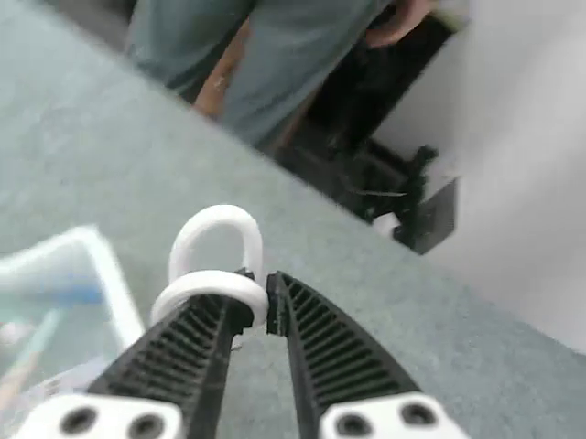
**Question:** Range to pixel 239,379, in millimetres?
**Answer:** 374 mm.

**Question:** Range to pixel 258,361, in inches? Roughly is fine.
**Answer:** 15 in.

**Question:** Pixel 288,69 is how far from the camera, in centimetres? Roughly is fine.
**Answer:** 81 cm.

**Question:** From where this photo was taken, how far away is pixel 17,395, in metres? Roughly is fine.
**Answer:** 0.31 m.

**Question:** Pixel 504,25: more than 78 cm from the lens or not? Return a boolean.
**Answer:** True

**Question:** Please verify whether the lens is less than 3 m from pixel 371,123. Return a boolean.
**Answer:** True

